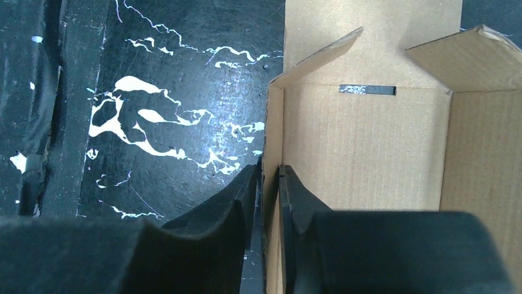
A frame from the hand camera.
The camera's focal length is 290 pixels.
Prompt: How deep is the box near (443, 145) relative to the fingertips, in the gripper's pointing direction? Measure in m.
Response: 0.012 m

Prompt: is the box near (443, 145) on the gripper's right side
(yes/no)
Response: yes

